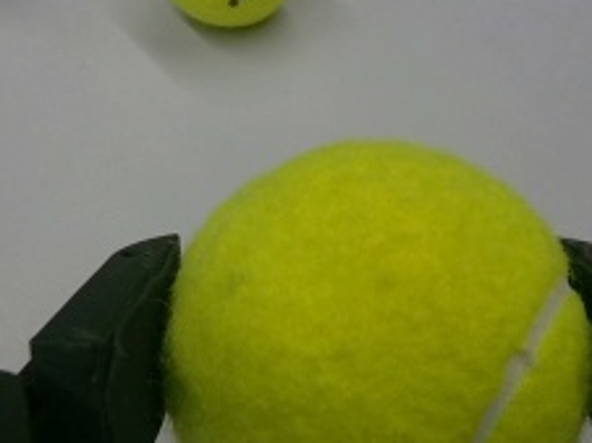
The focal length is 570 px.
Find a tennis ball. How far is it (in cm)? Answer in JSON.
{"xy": [378, 349], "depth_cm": 6.7}
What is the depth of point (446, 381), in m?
0.067
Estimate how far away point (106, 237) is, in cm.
20.8
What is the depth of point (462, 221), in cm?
7.5
